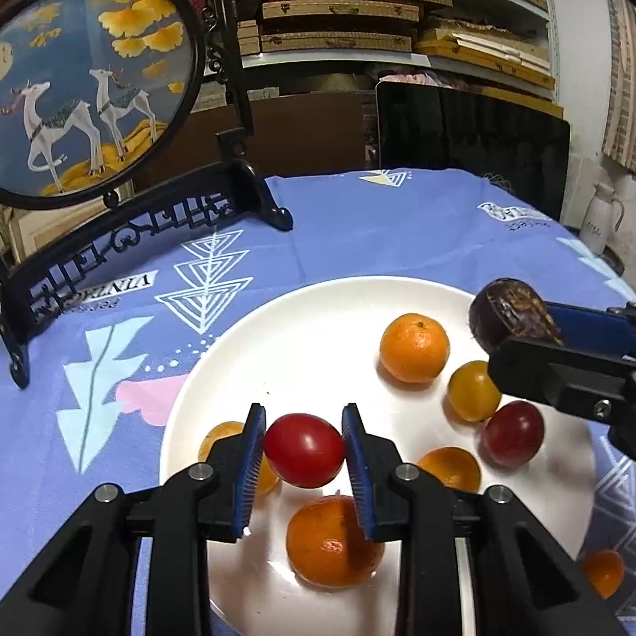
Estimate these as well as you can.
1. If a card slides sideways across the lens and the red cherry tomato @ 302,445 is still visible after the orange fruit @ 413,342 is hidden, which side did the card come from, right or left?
right
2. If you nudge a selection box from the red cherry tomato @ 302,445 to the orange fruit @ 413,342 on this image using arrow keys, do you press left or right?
right
